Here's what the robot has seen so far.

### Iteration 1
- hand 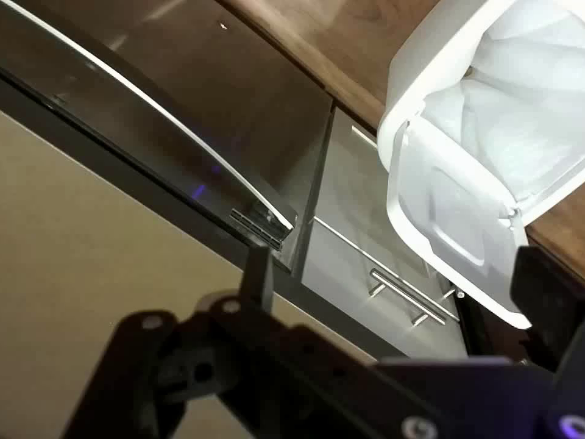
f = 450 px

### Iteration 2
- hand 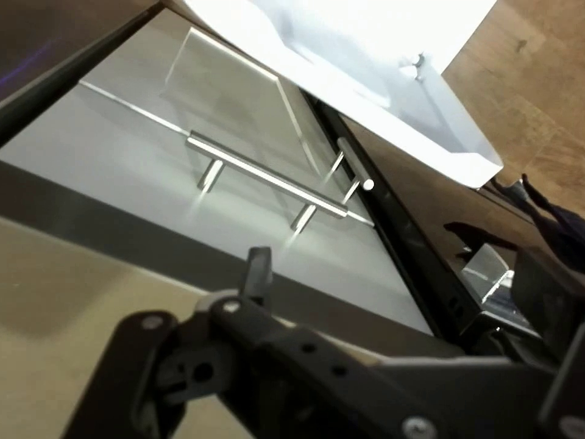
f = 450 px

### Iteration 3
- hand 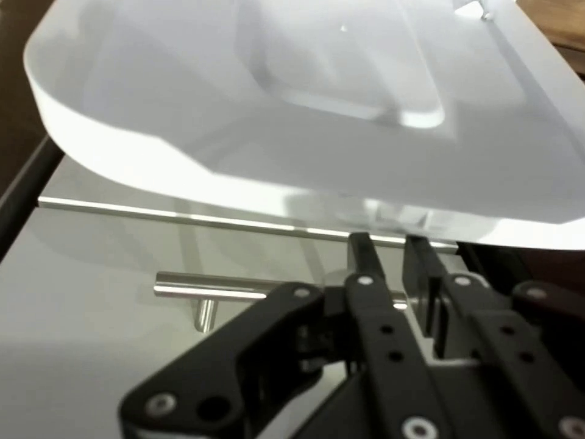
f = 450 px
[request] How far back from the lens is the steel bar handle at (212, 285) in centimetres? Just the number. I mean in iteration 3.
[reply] 21.0
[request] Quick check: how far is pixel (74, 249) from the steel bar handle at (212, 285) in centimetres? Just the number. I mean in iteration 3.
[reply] 9.9
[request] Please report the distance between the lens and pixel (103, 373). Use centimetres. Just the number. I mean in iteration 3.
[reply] 20.7
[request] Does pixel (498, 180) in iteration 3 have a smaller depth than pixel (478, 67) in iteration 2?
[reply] Yes
